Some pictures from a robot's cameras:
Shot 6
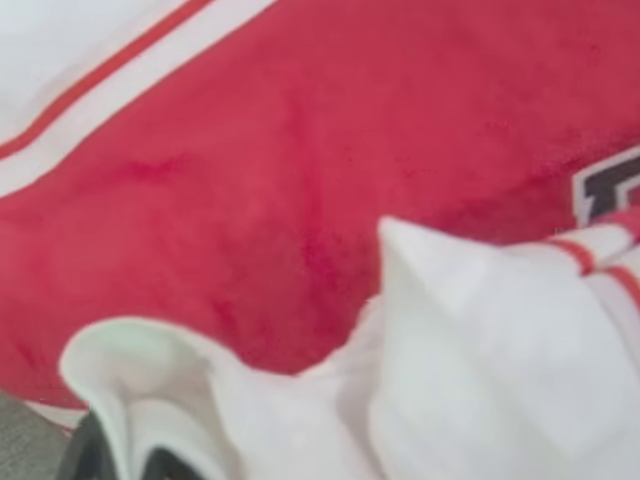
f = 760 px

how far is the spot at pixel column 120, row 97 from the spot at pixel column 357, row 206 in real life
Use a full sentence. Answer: Taking depth into account, the spot at pixel column 357, row 206 and the spot at pixel column 120, row 97 are 0.064m apart.
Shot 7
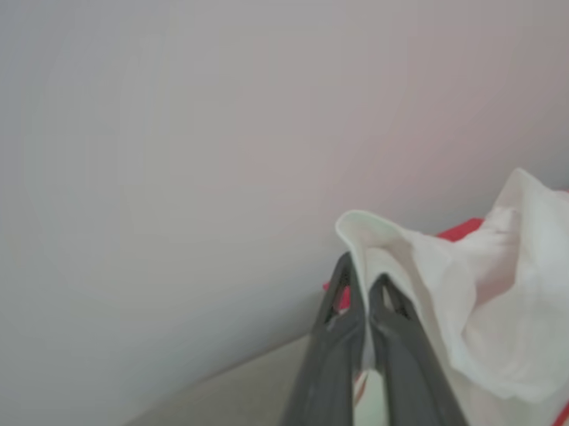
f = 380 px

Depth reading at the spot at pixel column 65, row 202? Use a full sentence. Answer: The spot at pixel column 65, row 202 lies at roughly 0.366m from the camera.
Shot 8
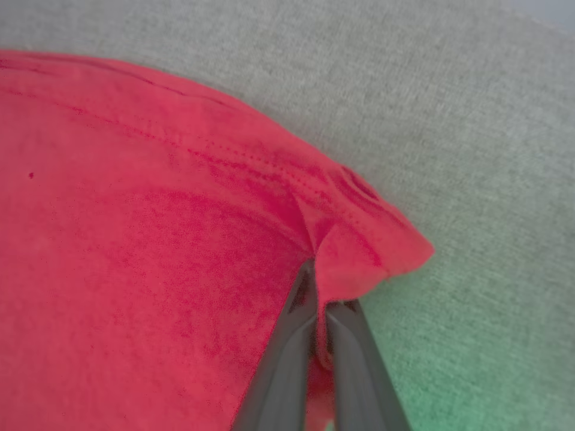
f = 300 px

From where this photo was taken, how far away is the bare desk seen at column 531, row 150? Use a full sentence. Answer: The bare desk seen at column 531, row 150 has a depth from the camera of 0.096m.
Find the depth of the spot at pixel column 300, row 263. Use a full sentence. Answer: In camera coordinates, the spot at pixel column 300, row 263 has a depth of 0.108m.
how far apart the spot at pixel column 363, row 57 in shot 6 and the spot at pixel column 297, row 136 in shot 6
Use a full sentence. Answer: As the crow flies, the spot at pixel column 363, row 57 in shot 6 to the spot at pixel column 297, row 136 in shot 6 is 0.026m.
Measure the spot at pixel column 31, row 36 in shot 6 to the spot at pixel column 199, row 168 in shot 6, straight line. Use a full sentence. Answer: The segment joining the spot at pixel column 31, row 36 in shot 6 and the spot at pixel column 199, row 168 in shot 6 has a length of 0.063m.
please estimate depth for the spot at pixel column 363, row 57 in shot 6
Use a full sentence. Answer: Measured from the camera, the spot at pixel column 363, row 57 in shot 6 is 0.193m away.
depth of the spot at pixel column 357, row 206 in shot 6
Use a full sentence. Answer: The camera's distance to the spot at pixel column 357, row 206 in shot 6 comes out to 0.182m.
